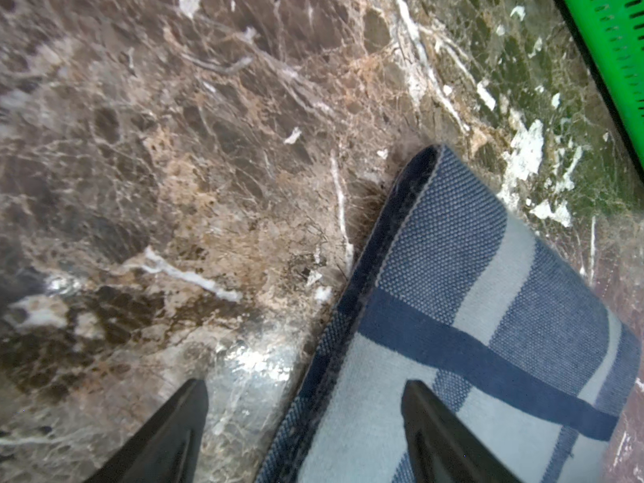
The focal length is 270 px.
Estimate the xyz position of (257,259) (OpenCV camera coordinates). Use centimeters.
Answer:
(-2.9, 0.7, 11.7)

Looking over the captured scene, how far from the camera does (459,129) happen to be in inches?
6.23

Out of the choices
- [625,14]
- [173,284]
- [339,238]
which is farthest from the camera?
[625,14]

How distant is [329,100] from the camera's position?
12.2 cm

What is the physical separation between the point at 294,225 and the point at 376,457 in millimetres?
121

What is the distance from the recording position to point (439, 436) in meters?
0.077

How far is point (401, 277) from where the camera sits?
0.135 metres

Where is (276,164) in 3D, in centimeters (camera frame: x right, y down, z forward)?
(-2.0, -3.1, 11.5)

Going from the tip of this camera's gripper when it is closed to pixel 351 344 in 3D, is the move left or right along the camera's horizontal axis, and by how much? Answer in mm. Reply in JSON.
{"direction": "right", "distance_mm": 20}

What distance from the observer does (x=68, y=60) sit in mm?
82

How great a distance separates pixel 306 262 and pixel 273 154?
1.89 inches

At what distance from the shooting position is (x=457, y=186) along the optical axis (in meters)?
0.139

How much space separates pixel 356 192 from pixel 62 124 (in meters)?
0.114

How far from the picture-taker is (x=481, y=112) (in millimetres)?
164

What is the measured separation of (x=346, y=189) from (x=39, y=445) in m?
0.152

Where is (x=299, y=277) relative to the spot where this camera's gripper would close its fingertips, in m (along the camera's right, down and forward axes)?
(-0.005, -0.034, 0.031)

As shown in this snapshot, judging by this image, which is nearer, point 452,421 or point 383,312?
point 452,421

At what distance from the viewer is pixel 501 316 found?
166 millimetres

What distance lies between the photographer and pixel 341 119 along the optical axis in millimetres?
126

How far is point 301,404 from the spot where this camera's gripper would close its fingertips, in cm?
4.5

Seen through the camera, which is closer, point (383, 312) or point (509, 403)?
point (383, 312)

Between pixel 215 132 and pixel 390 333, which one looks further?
pixel 390 333

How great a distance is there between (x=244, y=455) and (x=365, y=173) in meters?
0.139

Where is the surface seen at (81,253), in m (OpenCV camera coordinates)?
(-0.084, 0.004, 0.089)

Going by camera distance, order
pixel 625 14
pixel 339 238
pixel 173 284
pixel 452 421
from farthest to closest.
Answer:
1. pixel 625 14
2. pixel 339 238
3. pixel 173 284
4. pixel 452 421

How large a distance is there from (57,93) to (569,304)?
0.299m

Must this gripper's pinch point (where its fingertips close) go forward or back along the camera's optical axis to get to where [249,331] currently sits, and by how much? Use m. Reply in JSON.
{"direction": "forward", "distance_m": 0.024}
